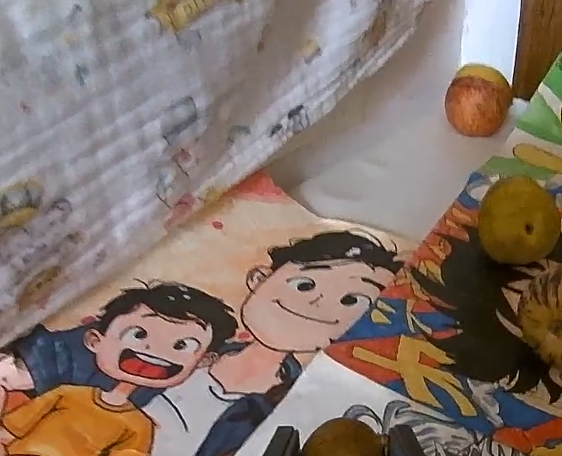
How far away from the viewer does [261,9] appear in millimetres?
299

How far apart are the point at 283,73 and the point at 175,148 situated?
11.0 centimetres

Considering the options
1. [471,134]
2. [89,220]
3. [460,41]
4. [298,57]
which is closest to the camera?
[89,220]

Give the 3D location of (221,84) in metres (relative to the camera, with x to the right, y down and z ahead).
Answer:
(-0.033, -0.079, 0.297)

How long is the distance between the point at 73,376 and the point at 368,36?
1.009 feet

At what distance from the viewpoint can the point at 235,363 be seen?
266 mm

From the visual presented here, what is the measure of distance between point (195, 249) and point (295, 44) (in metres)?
0.15

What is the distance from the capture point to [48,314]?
0.873ft

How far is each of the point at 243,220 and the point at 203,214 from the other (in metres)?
0.03

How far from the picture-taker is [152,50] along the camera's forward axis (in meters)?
0.25

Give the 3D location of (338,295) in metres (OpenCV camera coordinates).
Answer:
(0.033, 0.038, 0.309)

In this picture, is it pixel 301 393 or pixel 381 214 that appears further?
pixel 381 214

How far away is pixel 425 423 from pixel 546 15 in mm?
508

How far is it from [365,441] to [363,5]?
1.072 feet

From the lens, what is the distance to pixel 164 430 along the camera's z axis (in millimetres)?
229

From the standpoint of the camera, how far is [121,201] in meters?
0.27

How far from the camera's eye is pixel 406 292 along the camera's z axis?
30.7cm

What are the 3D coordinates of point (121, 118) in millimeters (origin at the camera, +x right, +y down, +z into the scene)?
(-77, -54, 252)

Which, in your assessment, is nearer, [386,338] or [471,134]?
[386,338]

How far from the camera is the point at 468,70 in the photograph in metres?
0.56

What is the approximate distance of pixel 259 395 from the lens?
0.24 meters

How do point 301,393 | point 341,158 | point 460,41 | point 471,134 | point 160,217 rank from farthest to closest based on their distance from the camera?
1. point 460,41
2. point 471,134
3. point 341,158
4. point 160,217
5. point 301,393

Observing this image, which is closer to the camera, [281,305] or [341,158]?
[281,305]
